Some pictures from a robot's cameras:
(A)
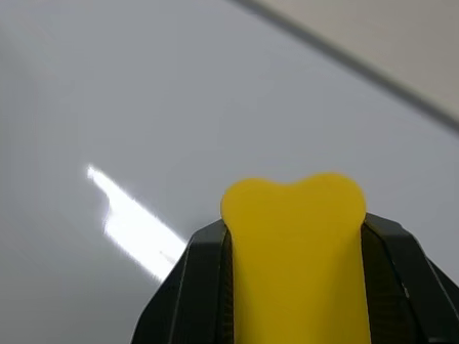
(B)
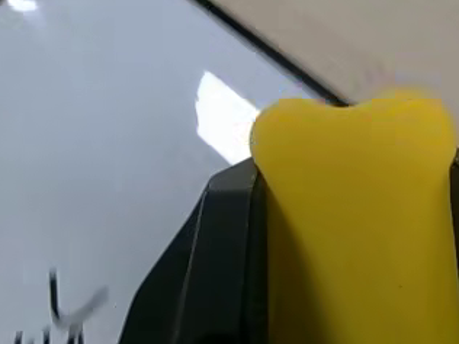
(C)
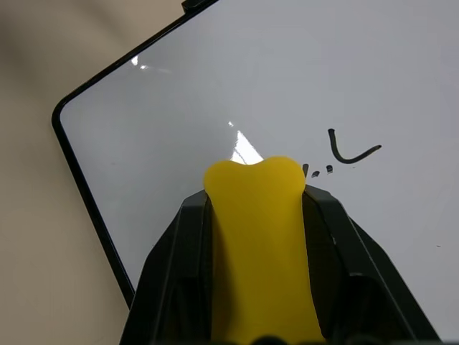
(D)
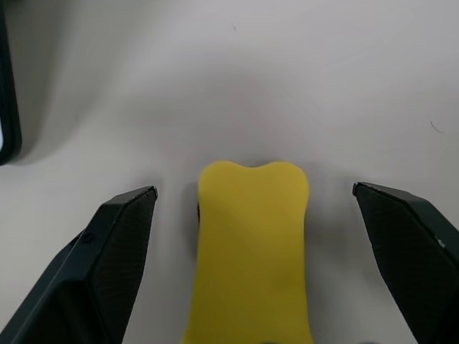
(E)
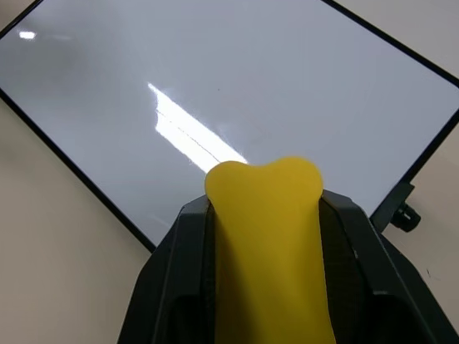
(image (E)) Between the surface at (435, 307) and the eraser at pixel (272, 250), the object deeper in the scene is the eraser at pixel (272, 250).
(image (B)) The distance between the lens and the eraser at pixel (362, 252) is 86 millimeters.
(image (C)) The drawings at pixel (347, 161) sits 116 millimeters from the camera.
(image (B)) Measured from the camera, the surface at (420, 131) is 89 millimeters away.
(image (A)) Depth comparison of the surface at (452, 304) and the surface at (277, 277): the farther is the surface at (277, 277).
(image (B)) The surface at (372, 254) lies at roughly 85 millimeters from the camera.
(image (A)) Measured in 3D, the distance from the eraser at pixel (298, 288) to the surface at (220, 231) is 20 millimeters.
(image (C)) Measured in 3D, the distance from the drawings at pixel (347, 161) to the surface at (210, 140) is 60 millimeters.
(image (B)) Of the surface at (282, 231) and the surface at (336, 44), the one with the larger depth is the surface at (336, 44).
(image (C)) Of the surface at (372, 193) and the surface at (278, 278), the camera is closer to the surface at (278, 278).
